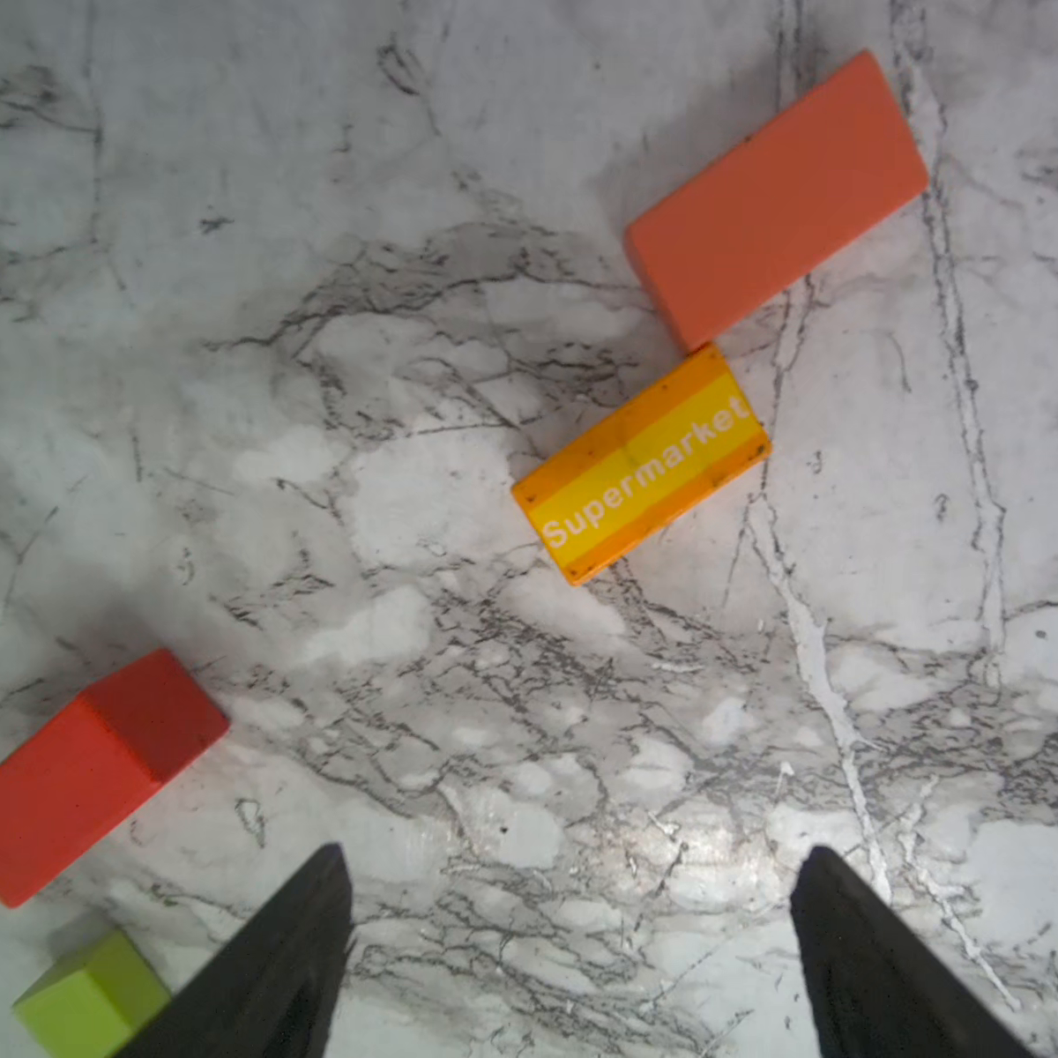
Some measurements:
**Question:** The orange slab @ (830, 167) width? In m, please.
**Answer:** 0.029 meters.

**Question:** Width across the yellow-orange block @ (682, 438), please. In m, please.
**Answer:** 0.028 meters.

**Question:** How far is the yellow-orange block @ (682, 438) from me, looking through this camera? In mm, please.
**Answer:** 140 millimeters.

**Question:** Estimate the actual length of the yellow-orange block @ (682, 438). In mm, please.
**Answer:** 57 millimeters.

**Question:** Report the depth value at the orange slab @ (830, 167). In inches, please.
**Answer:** 5.0 inches.

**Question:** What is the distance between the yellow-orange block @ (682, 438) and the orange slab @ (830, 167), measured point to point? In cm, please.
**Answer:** 6.2 centimeters.

